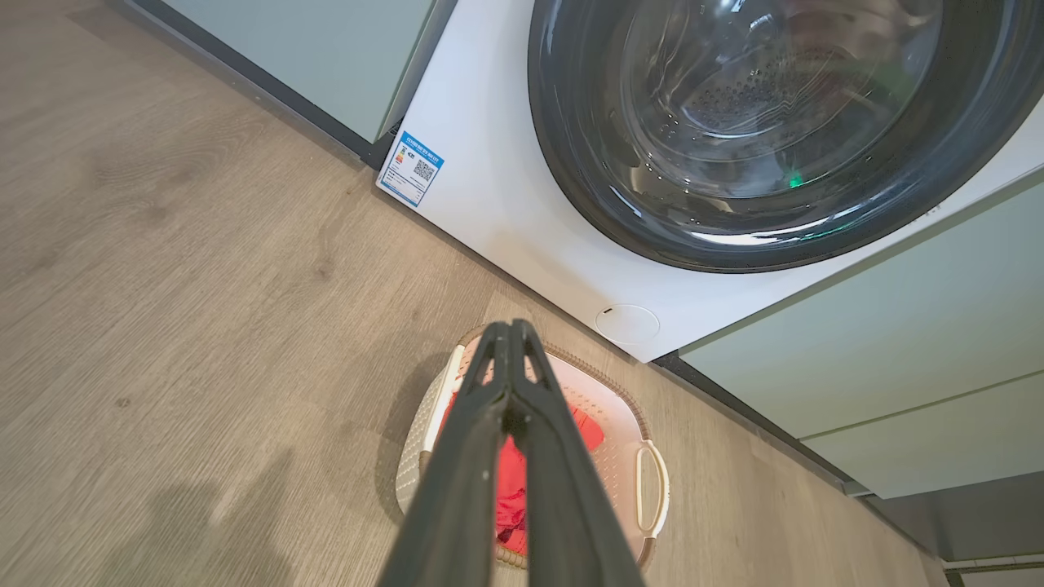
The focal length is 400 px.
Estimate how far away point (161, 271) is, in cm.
44.4
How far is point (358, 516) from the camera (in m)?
0.428
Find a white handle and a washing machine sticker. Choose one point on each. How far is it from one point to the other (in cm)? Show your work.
White handle: pixel (650, 531), depth ≈ 44.3 cm
Washing machine sticker: pixel (414, 165), depth ≈ 59.8 cm
Difference across the image ≈ 54.5 cm
Depth difference = 59.8 - 44.3 = 15.5 cm
Straight-line distance = sqrt(difference across the image^2 + depth difference^2) = sqrt(54.5^2 + 15.5^2) = 56.7 cm
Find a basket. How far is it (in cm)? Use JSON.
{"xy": [592, 392], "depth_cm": 54.6}
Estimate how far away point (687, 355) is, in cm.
78.1
